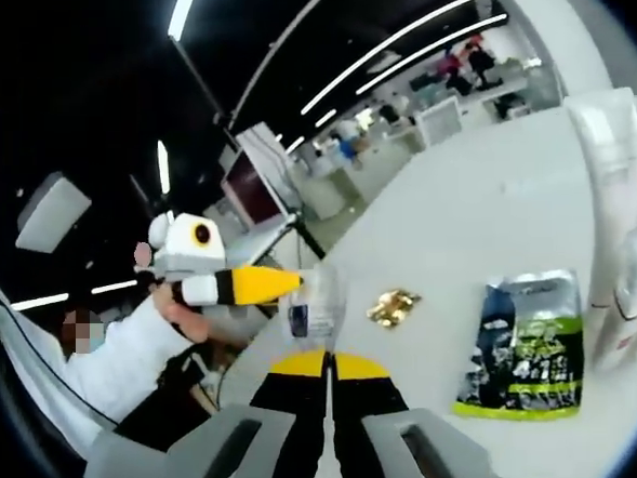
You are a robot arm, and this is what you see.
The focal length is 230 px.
* **extra camera distance the surface at (270, 355) compared to the gold packet near (393, 305):** 0.08 meters
* **the blue label near (305, 313) observed depth:** 0.14 meters
* **camera-to-surface at (432, 163) distance:** 0.71 meters
* **depth to the surface at (314, 129):** 4.09 meters
* **the surface at (379, 92) camera distance:** 3.37 meters
